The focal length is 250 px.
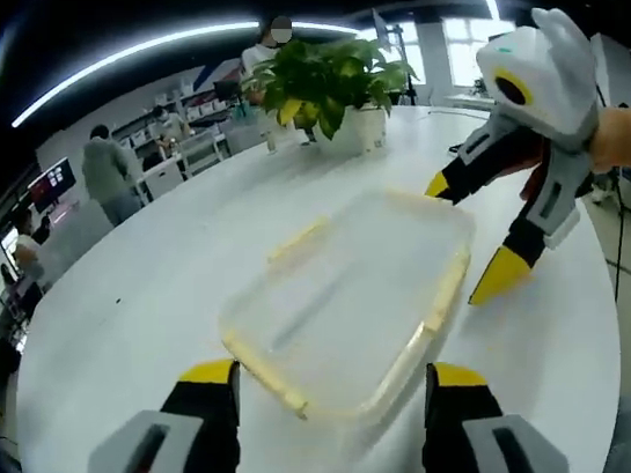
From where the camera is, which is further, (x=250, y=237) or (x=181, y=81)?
(x=181, y=81)

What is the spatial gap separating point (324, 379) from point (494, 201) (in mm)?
334

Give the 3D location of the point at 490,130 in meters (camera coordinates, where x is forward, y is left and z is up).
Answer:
(0.142, -0.135, 0.087)

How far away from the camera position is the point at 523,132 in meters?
0.12

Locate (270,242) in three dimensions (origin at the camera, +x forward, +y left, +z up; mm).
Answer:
(326, 61, -7)

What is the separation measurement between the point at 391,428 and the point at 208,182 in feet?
2.59

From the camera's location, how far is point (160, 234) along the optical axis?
18.74 inches

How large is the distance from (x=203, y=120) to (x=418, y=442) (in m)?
6.12

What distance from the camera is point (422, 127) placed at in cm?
76.6

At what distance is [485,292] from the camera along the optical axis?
126 mm

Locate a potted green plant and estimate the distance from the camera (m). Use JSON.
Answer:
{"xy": [324, 80], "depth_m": 0.434}

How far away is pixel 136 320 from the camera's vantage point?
9.84 inches

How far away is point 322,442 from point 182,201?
68.7cm

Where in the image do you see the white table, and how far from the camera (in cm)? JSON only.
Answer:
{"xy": [139, 288], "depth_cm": 31.2}

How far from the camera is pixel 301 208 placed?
0.39 meters

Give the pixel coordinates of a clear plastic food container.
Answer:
(354, 294)

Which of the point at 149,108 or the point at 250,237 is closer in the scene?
the point at 250,237

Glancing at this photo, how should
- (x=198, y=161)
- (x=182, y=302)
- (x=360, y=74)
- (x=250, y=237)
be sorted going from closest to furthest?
(x=182, y=302), (x=250, y=237), (x=360, y=74), (x=198, y=161)

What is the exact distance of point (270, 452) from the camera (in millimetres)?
112

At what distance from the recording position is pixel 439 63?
3250 millimetres
